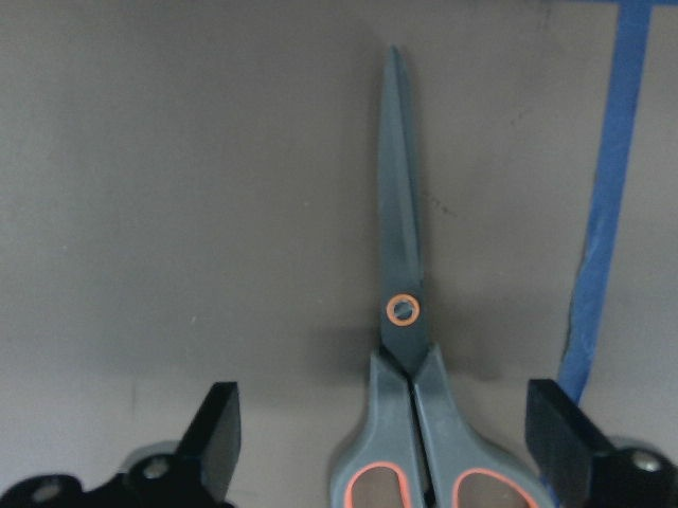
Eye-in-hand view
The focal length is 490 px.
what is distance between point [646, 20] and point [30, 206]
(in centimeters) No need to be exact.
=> 20
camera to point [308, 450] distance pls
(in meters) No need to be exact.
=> 0.18
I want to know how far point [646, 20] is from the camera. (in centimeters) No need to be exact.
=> 15
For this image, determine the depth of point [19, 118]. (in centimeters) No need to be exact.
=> 15
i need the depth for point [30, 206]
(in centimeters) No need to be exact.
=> 16
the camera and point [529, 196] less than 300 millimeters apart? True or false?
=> True.
